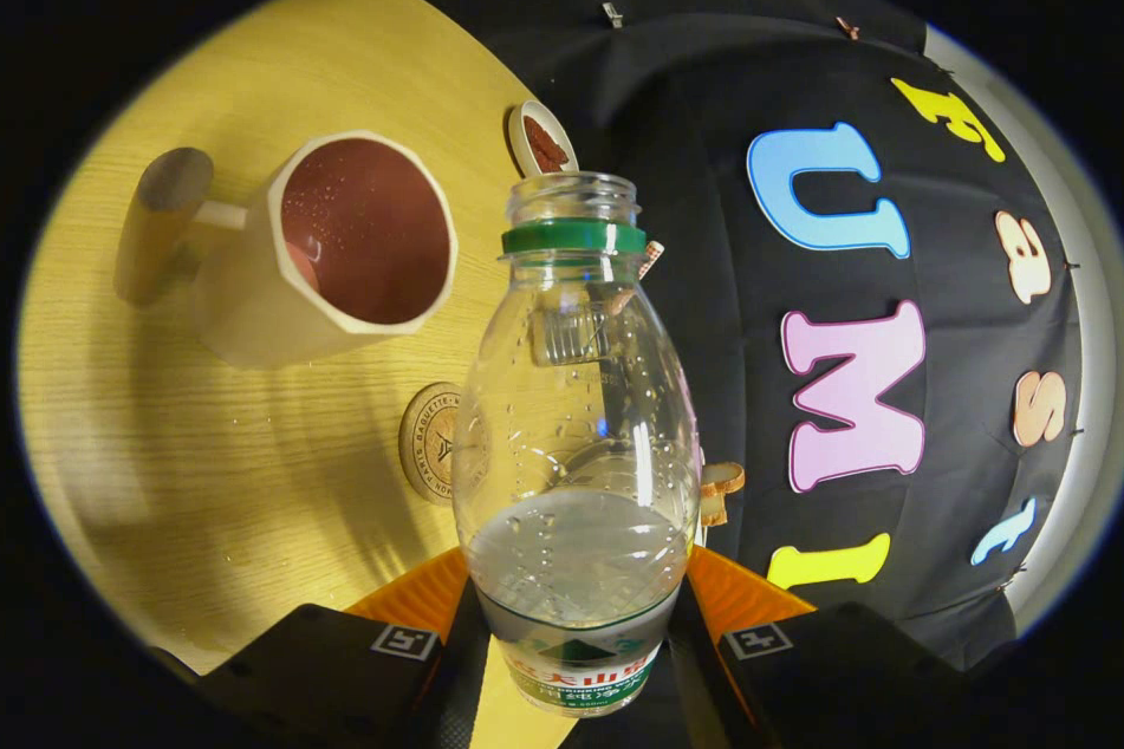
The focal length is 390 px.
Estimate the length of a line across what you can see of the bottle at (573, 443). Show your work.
Actual span: about 5.8 cm
Edge pixels: (454, 443), (699, 443)
Span in the image = 699 - 454 = 245 px
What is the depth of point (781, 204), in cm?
56.3
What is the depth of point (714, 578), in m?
0.101
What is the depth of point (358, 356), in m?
0.209
